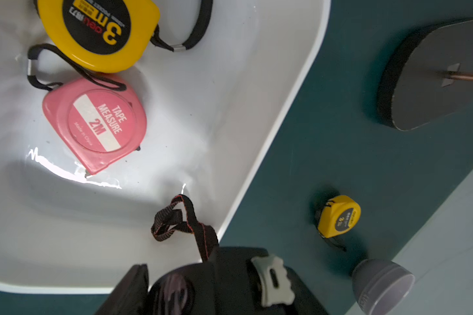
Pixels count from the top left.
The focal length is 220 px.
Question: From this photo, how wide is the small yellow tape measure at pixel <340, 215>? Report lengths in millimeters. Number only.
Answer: 63

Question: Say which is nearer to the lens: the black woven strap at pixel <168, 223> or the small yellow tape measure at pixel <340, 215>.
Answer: black woven strap

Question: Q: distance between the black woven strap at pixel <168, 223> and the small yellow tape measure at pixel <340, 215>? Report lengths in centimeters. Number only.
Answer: 24.5

